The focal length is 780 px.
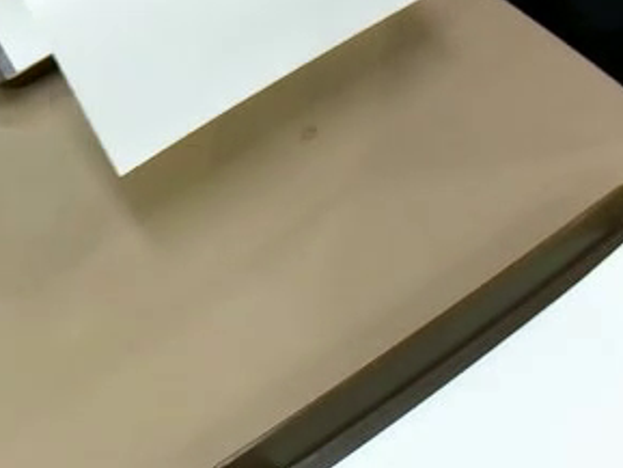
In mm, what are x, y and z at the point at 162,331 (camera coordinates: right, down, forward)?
(-104, 68, 535)

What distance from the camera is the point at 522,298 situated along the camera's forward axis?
513 millimetres

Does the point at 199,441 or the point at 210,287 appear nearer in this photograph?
the point at 199,441

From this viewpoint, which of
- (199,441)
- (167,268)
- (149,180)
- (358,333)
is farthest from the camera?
(149,180)

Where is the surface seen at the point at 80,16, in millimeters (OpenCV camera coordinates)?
(-145, -143, 474)

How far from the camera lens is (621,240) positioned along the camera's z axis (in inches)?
20.86

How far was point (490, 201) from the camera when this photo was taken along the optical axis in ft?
1.871

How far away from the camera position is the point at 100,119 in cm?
49.9

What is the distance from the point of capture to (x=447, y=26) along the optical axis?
685mm

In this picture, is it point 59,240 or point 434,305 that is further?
point 59,240

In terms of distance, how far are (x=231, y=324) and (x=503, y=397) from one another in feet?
0.623

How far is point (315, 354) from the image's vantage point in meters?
0.513

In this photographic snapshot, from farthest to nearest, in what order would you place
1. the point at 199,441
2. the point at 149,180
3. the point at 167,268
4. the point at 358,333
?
the point at 149,180 > the point at 167,268 > the point at 358,333 > the point at 199,441

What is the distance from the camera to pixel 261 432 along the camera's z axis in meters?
0.485

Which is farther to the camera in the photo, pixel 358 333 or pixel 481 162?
pixel 481 162

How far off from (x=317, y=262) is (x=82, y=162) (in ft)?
0.744

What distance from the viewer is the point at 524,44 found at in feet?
2.179

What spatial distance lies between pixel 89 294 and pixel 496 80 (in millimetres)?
375

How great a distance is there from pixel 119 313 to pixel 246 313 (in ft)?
0.307

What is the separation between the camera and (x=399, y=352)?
0.481m

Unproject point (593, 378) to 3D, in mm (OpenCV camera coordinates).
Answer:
(184, 90, 476)

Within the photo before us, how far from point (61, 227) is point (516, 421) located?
373 mm

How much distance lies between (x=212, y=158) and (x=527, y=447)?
0.330m
